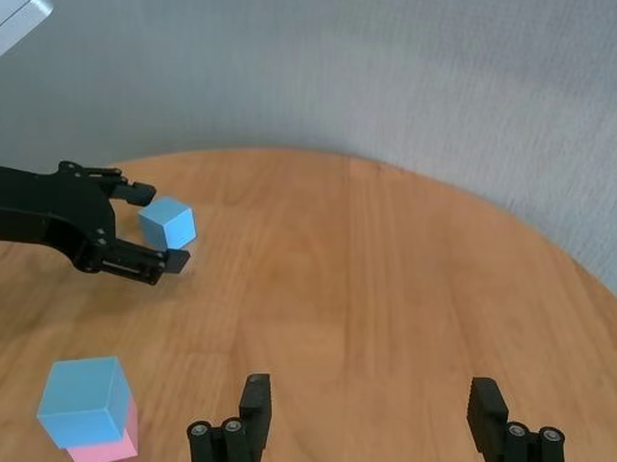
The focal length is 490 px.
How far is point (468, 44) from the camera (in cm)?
41.8
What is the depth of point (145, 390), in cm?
29.9
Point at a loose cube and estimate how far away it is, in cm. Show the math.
Position in the image: (166, 222)
Opposite edges: (141, 226), (194, 219)
Apparent size = √((194 - 141)² + (226 - 219)²) = 53 px
Actual size ≈ 4.1 cm
Distance = focal length · actual size / apparent size = 490 · 4.1 / 53 = 37.9 cm
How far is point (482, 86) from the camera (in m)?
0.431
